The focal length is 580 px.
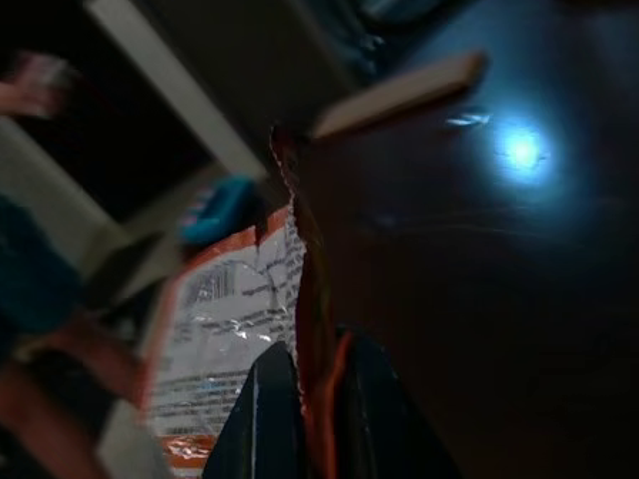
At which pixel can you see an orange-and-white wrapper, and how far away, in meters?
(221,341), 0.141 meters

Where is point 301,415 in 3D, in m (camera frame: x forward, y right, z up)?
(0.082, -0.002, -0.025)

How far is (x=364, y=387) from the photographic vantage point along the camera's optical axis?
0.276ft

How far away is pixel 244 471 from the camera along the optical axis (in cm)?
7.3

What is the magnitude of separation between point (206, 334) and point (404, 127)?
0.321m

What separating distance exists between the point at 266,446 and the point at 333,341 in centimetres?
2.9

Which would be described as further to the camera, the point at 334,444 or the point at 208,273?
the point at 208,273

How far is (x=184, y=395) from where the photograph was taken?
140 millimetres

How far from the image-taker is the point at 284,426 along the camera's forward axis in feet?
0.257

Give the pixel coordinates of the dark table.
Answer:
(551,304)

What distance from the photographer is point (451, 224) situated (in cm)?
30.8

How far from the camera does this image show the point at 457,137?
1.236ft

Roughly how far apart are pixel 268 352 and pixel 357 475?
0.033 meters

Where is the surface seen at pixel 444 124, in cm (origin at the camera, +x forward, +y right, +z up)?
(40.2, 8.3, 7.6)

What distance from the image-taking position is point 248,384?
0.292ft

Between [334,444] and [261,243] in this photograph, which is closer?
[334,444]

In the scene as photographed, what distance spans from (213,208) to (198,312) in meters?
0.338

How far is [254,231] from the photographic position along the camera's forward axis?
158 millimetres
